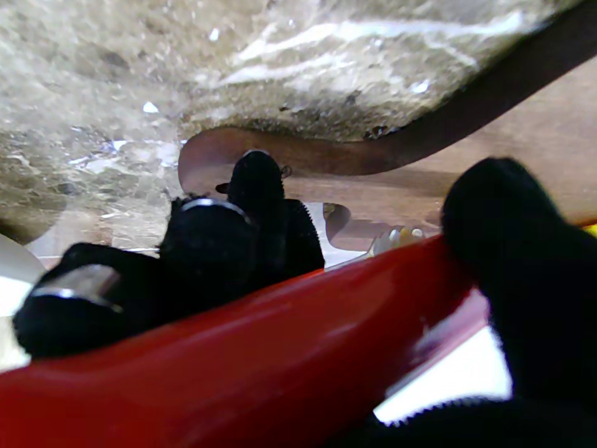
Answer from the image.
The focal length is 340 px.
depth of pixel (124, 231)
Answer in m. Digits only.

0.201

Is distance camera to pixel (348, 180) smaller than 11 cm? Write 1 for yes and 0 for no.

0

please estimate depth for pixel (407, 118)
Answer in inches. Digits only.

5.1

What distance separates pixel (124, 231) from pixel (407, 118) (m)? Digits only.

0.170

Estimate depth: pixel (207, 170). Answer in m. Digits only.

0.117

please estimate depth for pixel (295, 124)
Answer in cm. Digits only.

12.3

